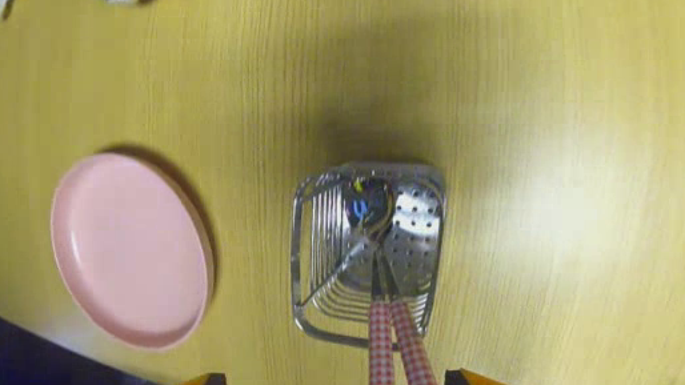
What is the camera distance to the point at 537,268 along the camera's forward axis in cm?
27.8

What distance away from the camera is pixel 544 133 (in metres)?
0.269

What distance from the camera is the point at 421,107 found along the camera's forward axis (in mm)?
294

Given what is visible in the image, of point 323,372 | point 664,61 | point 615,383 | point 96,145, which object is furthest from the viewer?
point 96,145

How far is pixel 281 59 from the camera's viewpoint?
32.0cm

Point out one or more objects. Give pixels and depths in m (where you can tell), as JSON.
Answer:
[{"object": "round wooden table", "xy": [608, 159], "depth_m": 0.256}, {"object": "pink plate", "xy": [131, 249], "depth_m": 0.388}, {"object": "wire cutlery holder", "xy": [365, 252]}]

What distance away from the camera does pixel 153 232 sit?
0.374 metres

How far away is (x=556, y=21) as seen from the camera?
0.255 meters

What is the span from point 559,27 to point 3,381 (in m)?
1.276

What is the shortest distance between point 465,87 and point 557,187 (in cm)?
9.9

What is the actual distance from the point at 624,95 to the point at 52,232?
53.3 cm

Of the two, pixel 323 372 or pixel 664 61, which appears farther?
pixel 323 372

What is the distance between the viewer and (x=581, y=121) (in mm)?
259

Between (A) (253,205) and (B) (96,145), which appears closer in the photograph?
(A) (253,205)

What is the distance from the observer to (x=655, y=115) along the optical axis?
9.45 inches

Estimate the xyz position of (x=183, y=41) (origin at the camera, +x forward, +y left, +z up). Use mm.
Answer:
(344, 138, 152)

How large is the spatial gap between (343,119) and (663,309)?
29.3cm

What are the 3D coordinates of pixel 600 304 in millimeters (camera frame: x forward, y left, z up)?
(266, -186, -89)
